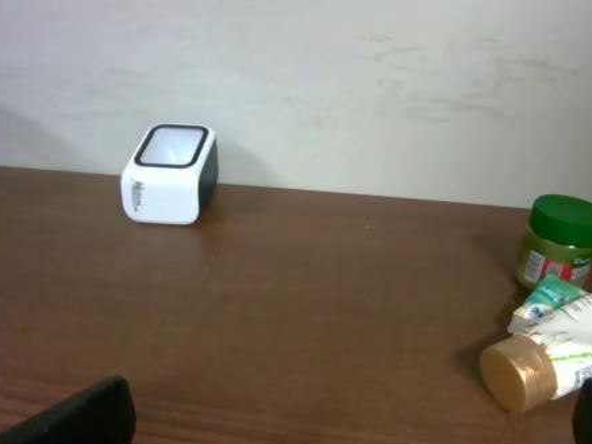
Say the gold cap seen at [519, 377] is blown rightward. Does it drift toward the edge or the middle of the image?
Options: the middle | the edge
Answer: the edge
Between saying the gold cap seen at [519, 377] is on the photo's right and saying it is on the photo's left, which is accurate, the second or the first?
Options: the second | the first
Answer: the first
